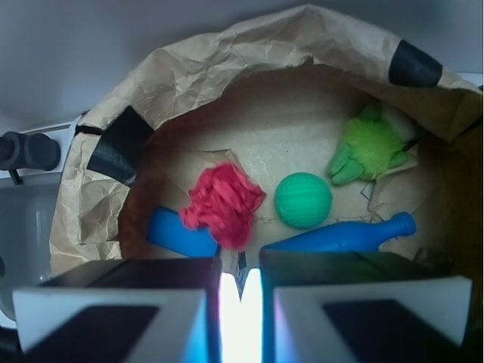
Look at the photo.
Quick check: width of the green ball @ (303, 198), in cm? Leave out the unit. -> 3.8
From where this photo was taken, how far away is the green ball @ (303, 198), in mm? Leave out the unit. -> 164
